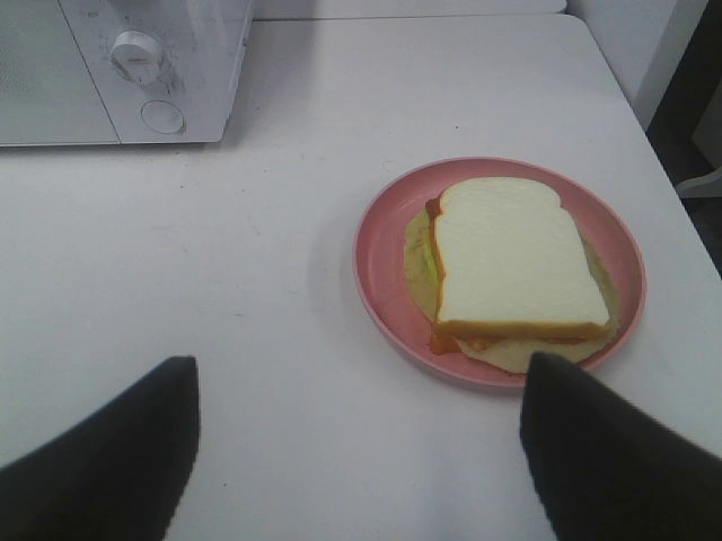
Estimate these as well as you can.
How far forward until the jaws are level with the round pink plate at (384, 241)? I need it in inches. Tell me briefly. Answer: 12.0 in.
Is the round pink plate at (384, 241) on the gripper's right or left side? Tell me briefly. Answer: I'm going with right.
